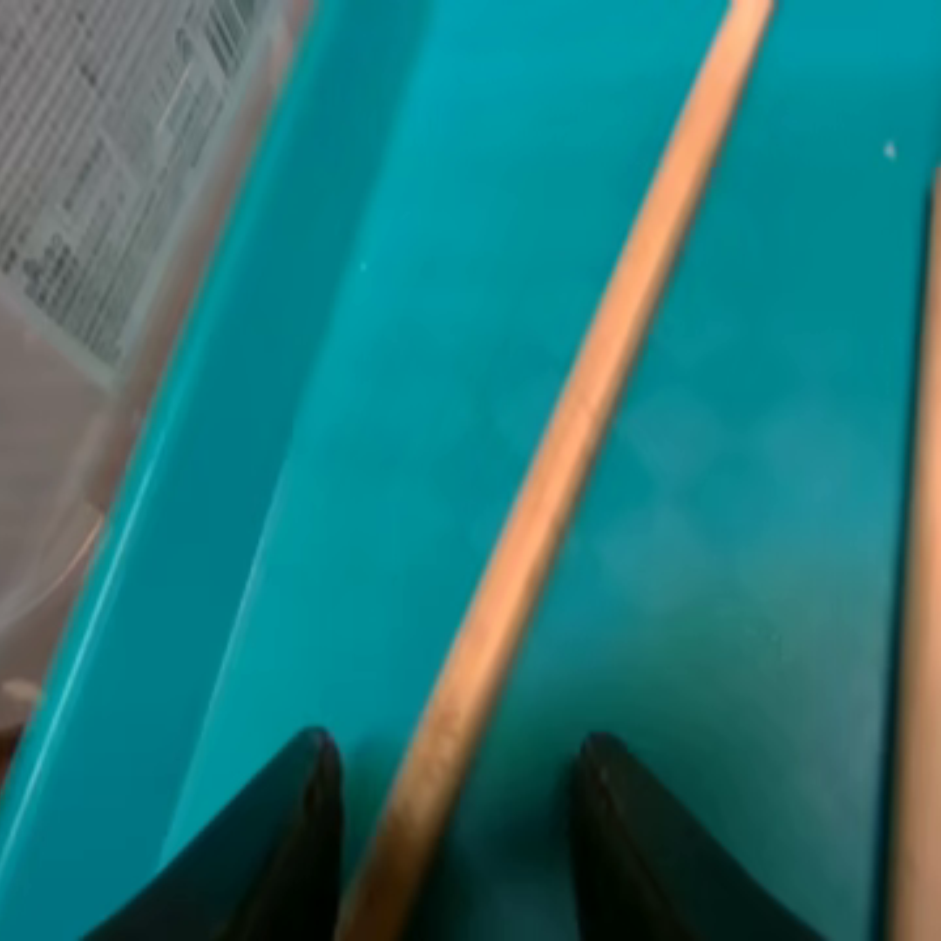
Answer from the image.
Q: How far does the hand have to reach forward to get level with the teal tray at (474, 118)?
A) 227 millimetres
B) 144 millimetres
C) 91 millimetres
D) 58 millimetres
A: C
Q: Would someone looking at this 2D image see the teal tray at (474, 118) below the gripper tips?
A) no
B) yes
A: A
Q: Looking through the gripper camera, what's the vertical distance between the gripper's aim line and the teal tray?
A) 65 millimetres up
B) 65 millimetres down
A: A
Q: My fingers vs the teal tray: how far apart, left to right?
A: 3 millimetres right.
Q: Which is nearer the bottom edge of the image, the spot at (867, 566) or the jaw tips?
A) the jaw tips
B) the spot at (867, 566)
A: A
